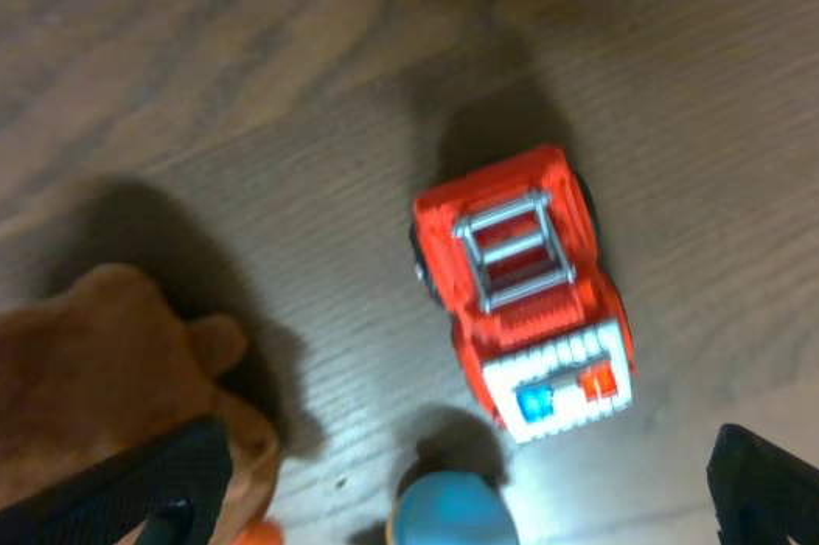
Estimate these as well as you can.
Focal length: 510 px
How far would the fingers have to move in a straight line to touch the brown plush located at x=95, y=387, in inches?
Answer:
5.0 in
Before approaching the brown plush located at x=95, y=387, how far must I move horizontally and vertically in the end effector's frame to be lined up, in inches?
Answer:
Left: 4.4 in, down: 0.9 in
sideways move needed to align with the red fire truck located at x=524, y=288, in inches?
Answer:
Right: 0.7 in
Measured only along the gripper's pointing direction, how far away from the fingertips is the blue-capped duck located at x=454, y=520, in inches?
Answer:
2.5 in
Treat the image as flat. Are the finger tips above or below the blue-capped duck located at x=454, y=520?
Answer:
Above
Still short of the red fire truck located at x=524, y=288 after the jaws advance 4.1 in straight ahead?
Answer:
No
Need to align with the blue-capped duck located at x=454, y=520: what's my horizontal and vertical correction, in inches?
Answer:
Left: 0.1 in, down: 3.7 in
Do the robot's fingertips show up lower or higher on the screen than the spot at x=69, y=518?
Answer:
Higher
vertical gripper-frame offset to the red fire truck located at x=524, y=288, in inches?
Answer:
Up: 0.4 in
